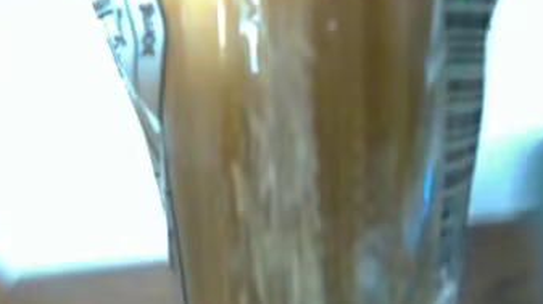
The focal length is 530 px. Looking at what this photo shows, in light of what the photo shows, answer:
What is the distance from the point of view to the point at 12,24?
47.3cm

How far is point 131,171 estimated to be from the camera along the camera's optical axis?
1.941 ft

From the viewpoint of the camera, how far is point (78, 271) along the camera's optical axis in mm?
705

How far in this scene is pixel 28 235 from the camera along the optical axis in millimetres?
698

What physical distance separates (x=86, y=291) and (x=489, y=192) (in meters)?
0.509

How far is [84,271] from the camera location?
701 mm

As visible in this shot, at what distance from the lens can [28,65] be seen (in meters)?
0.501

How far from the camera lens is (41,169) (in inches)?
23.68

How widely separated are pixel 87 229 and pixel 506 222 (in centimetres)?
51.3

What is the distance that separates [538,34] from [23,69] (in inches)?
17.96

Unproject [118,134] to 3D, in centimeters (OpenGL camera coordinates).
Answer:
(-15.4, 1.7, -55.2)

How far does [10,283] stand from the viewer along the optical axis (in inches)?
28.00

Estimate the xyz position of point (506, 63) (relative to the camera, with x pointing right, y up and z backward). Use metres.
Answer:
(0.207, 0.078, -0.447)

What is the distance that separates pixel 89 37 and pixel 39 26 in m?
0.041

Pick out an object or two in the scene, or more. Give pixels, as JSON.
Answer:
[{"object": "spaghetti packet", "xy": [306, 192]}]
